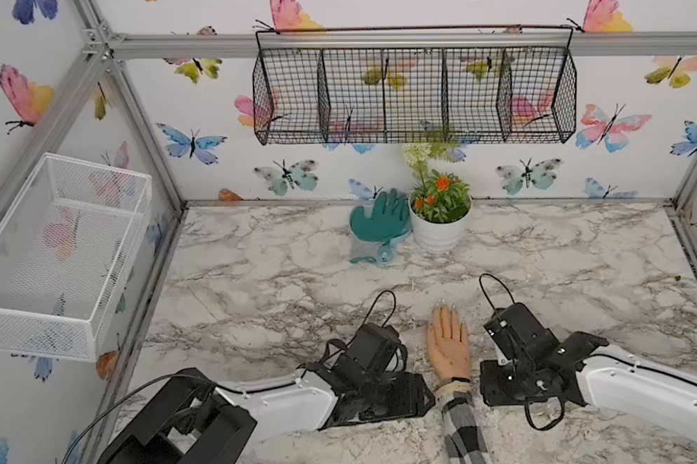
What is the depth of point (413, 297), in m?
1.07
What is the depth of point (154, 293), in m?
1.14
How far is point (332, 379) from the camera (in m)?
0.69
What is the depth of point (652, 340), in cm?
101.3
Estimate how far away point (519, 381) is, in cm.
73.2
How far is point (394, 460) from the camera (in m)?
0.87
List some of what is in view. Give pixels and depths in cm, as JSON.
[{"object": "green artificial plant", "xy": [441, 198], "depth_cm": 100.1}, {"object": "white flower pot", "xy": [435, 238], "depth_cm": 109.8}]
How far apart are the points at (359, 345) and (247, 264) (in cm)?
48.9
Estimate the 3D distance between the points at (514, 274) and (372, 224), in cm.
32.7
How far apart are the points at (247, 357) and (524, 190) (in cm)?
71.8
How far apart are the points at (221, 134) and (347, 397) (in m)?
0.71
